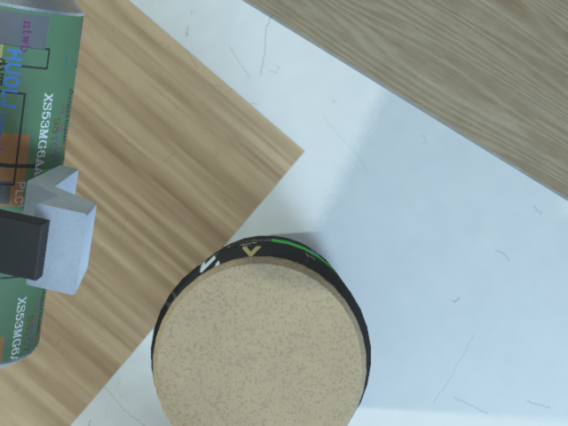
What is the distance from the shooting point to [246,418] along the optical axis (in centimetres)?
32.6

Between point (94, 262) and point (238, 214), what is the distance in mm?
79

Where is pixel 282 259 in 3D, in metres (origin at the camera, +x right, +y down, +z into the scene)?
(-0.001, 0.018, 0.333)

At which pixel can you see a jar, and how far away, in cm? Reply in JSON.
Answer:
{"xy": [261, 340], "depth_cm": 32.6}

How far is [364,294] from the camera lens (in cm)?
45.8

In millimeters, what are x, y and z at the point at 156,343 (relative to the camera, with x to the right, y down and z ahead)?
(-48, 49, 327)

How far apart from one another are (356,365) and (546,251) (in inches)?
6.90

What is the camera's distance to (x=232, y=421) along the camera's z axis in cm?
32.6

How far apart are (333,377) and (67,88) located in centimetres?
14.2

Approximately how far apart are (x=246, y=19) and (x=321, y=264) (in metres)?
0.17

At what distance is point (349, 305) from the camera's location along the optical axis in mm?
343

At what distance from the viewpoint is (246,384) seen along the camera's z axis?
0.33 metres

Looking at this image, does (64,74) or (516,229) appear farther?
(516,229)

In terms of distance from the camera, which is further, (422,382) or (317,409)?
(422,382)

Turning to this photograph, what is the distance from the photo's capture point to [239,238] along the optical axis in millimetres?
458

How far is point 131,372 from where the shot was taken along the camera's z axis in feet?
1.50

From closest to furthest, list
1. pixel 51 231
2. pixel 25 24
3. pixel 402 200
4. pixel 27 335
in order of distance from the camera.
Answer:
pixel 51 231 < pixel 25 24 < pixel 27 335 < pixel 402 200

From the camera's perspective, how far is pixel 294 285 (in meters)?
0.33
